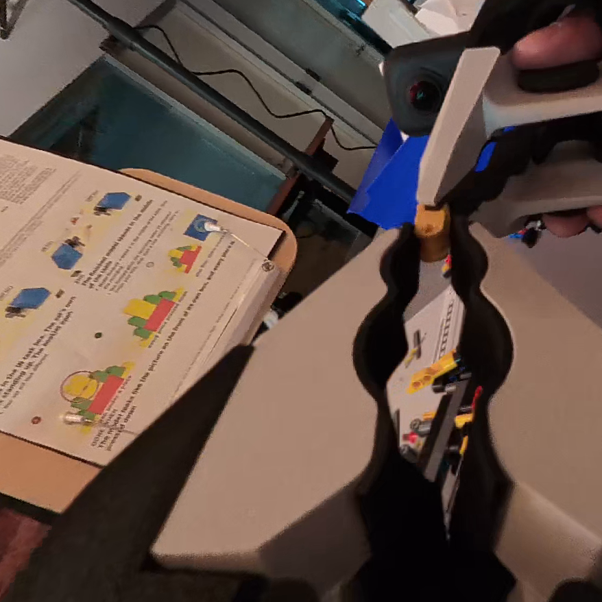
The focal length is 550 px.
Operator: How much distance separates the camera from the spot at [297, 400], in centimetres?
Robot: Close to 8.8 cm.
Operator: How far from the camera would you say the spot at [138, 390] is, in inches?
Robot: Depth: 21.6 in.
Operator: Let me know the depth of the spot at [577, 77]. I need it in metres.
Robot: It's about 0.152 m away.
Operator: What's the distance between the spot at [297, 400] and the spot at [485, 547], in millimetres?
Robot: Approximately 170 mm.
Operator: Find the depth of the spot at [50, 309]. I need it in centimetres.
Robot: 59.8 cm.
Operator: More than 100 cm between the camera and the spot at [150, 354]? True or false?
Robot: False.
